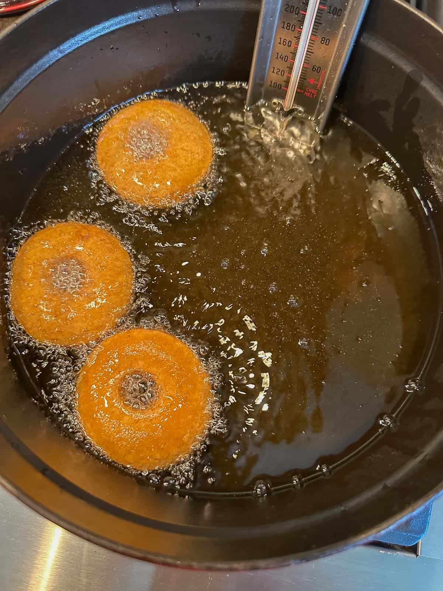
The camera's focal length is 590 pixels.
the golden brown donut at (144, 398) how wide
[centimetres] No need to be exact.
Approx. 8 cm.
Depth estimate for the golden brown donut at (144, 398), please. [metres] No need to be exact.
Approx. 0.33 m.
